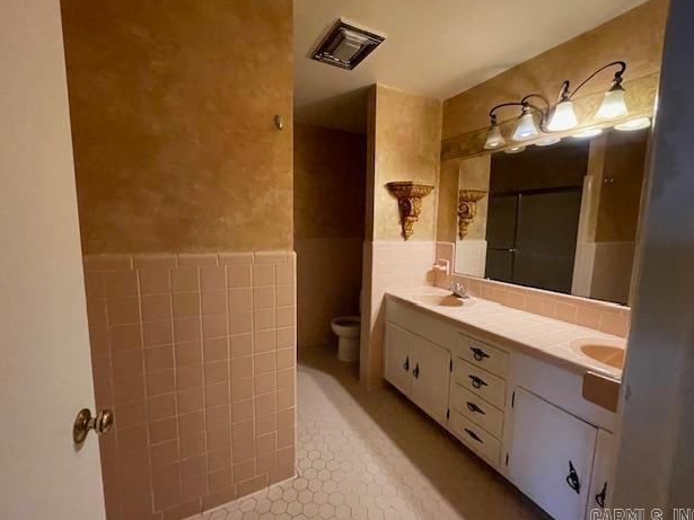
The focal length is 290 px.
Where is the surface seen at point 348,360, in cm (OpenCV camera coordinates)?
(1, 98, 284)

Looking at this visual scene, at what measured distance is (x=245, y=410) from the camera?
1.33 meters

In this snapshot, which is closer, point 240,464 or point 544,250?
point 240,464

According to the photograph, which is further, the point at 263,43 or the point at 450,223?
the point at 450,223

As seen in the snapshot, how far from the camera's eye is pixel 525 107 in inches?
69.3

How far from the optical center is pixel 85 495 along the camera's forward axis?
0.61 m

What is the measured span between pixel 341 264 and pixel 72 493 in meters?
2.78

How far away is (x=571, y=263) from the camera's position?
165 cm

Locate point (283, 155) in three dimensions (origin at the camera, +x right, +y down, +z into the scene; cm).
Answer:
(-28, -47, 129)

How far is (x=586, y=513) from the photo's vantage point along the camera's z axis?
3.65 ft

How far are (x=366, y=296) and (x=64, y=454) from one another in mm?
1901

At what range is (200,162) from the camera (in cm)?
115

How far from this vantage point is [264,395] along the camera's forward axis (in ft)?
4.48

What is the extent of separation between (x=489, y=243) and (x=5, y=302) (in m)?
2.32

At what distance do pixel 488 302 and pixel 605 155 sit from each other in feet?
3.39

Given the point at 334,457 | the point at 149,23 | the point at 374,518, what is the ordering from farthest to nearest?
1. the point at 334,457
2. the point at 374,518
3. the point at 149,23

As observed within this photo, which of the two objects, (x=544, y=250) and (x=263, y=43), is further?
(x=544, y=250)

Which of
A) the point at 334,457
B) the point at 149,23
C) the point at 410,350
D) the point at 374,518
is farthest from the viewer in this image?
the point at 410,350

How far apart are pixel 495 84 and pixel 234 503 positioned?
2829 mm

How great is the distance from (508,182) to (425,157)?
631mm

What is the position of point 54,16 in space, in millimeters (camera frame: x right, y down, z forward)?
(-552, -460, 535)

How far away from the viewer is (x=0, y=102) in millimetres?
394

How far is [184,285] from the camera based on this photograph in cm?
116
